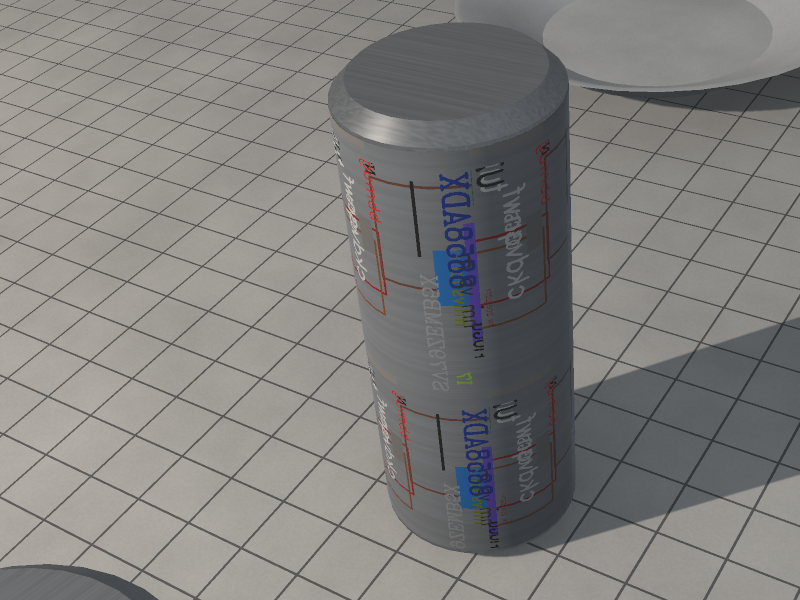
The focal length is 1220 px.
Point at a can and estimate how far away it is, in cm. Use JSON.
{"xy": [464, 275], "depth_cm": 26.8}
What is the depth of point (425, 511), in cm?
32.2
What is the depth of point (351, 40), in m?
0.583
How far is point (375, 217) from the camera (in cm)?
26.7
